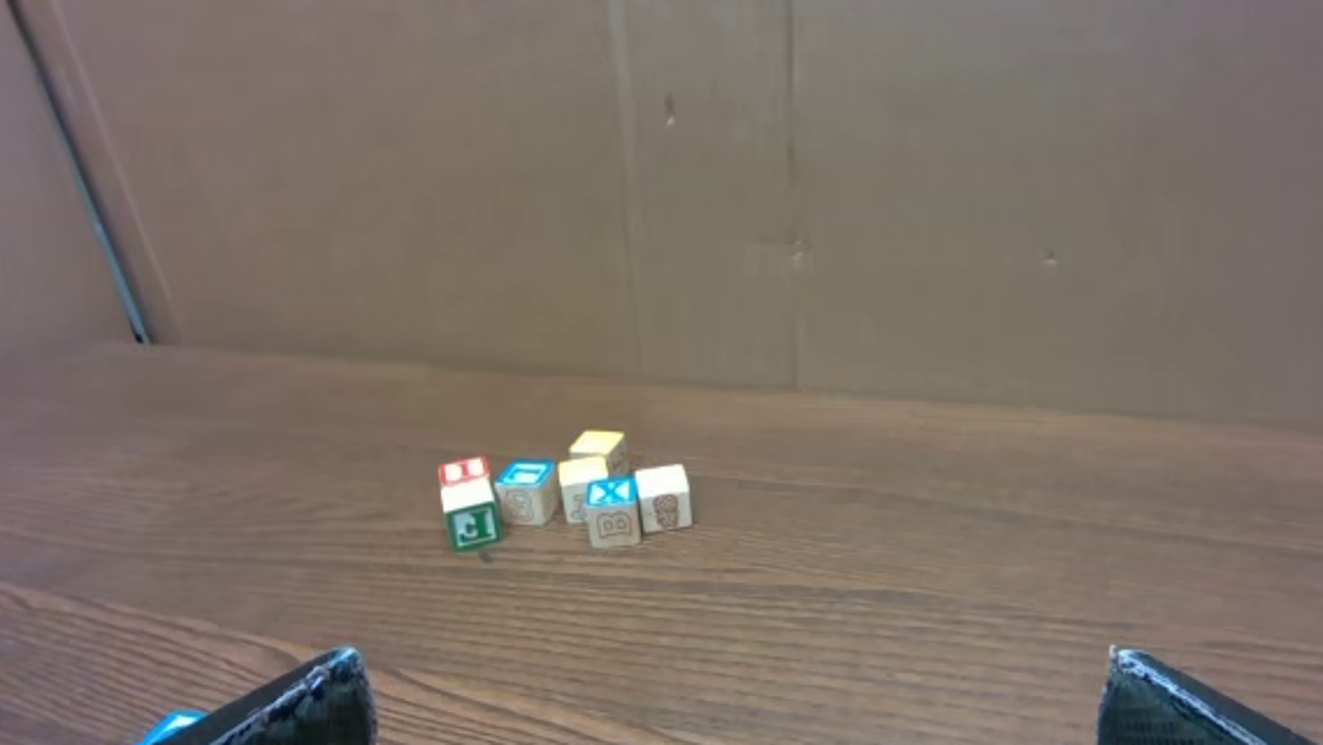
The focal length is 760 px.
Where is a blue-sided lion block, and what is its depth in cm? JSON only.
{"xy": [611, 500], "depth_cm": 44.9}
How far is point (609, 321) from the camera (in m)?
0.699
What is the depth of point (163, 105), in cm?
79.2
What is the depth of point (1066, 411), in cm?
58.9
